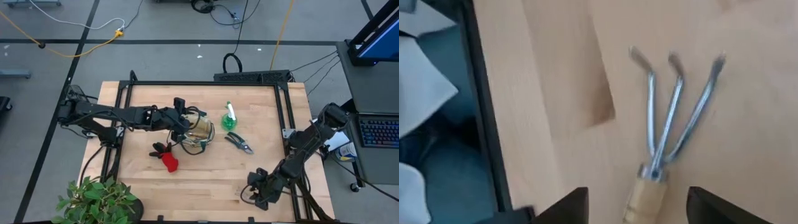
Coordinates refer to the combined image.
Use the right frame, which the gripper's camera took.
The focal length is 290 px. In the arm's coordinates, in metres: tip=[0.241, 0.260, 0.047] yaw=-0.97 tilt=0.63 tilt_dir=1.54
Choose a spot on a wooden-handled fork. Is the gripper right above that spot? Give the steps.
Wooden-handled fork: pixel (644, 201)
Going straight down, the gripper lands at: (676, 183)
Gap right in the image ~ -0.013 m
Gap up in the image ~ -0.009 m
Image right, in the arm's axes = (cos(yaw), sin(yaw)) = (cos(-0.97), sin(-0.97)) = (0.565, -0.825)
Image up, in the arm's axes = (-sin(yaw), cos(yaw)) = (0.825, 0.565)
Move = gap right * image right + gap up * image up = -0.013 * (0.565, -0.825) + (-0.009) * (0.825, 0.565) = (-0.015, 0.006) m
New position = tip + move = (0.241, 0.260) + (-0.015, 0.006) = (0.226, 0.266) m
Length of the move = sqrt((-0.015)**2 + 0.006**2) = 0.016 m
Lined up (within 0.02 m)? 0.016 < 0.02, so yes
